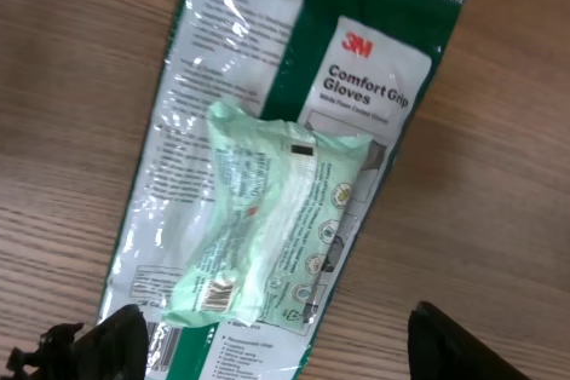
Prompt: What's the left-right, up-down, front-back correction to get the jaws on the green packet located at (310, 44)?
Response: 1.5 cm right; 5.0 cm up; 13.3 cm forward

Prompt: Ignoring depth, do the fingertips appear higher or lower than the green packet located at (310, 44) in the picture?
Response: lower

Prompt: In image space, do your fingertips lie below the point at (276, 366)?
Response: no

